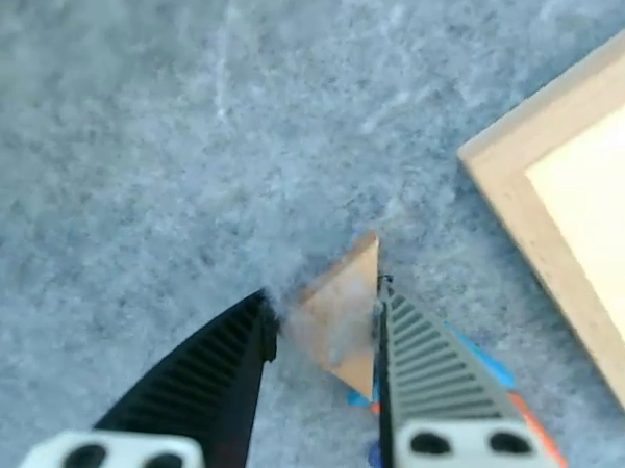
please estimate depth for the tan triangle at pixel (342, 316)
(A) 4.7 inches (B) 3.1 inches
(A)

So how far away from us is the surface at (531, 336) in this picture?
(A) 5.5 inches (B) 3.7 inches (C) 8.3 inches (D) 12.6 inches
(A)

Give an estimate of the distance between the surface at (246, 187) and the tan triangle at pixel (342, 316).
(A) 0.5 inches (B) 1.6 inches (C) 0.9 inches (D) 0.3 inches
(B)

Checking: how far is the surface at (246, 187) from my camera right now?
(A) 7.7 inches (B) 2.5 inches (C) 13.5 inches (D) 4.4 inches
(D)

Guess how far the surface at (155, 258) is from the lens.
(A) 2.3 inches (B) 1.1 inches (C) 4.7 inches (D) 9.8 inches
(C)

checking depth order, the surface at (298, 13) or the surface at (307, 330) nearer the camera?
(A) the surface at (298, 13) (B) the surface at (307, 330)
(A)

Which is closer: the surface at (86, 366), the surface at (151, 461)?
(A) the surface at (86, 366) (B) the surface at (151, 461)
(B)

